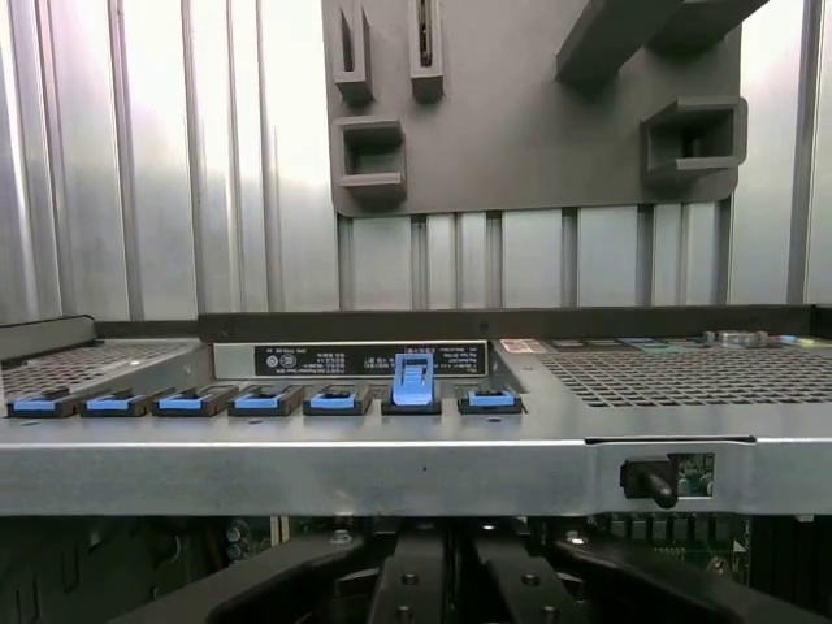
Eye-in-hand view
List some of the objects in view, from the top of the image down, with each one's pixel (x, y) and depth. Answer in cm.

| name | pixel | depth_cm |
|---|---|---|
| gray plastic holder panel | [481, 107] | 26.3 |
| blue latch | [414, 382] | 14.5 |
| blue latch | [485, 399] | 13.2 |
| blue latch | [330, 399] | 13.4 |
| blue latch | [252, 401] | 13.5 |
| blue latch | [176, 401] | 13.5 |
| blue latch | [105, 402] | 13.6 |
| blue latch | [34, 403] | 13.6 |
| silver metal server chassis | [564, 455] | 10.9 |
| green circuit board | [713, 542] | 26.2 |

